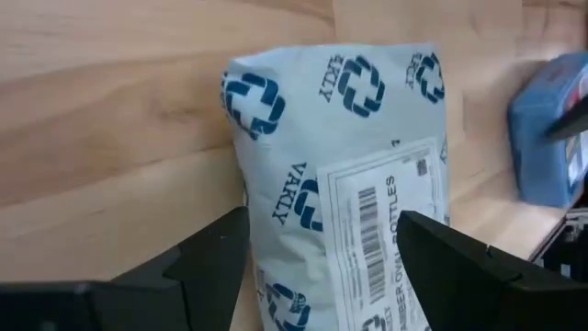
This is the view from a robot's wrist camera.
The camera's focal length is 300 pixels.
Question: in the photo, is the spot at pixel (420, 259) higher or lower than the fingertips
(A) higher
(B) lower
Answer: B

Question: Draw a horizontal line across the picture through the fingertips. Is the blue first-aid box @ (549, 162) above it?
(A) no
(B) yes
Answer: B

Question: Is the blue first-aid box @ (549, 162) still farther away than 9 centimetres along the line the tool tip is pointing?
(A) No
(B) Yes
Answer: B

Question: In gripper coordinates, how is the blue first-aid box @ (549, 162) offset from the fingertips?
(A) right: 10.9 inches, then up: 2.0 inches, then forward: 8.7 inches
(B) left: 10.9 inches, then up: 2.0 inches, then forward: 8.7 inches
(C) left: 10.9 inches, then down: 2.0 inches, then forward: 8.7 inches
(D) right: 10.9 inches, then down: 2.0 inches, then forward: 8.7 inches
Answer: D

